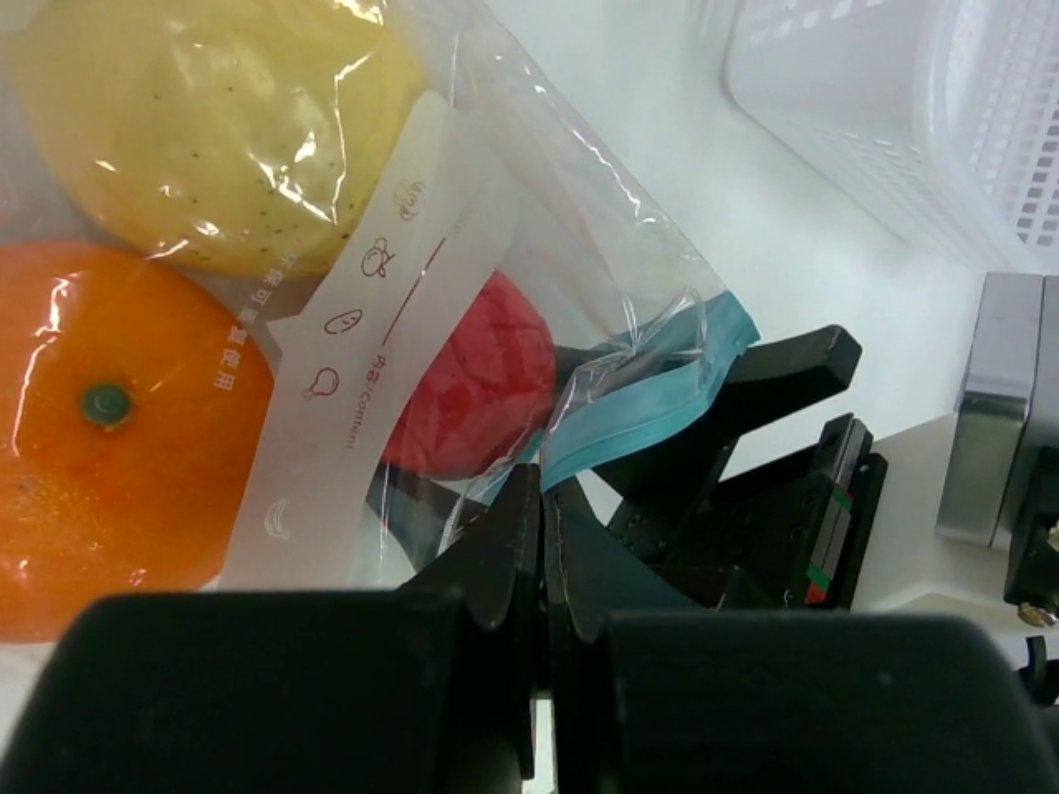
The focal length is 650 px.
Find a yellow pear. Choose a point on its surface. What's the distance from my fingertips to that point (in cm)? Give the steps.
Where the fingertips would meet: pixel (542, 481), depth: about 14.9 cm
Yellow pear: pixel (222, 133), depth: about 15.2 cm
Ahead = object depth - fingertip depth = 15.2 - 14.9 = 0.3 cm
Right of the fingertips: about -7.6 cm
Down from the fingertips: about -8.2 cm
Straight-line distance = sqrt(ahead^2 + right^2 + down^2) = sqrt(0.3^2 + (-7.6)^2 + (-8.2)^2) = 11.2 cm
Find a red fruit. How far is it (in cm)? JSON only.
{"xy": [480, 371], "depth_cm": 18.3}
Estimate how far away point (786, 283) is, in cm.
36.4
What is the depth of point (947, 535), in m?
0.125
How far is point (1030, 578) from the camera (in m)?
0.108
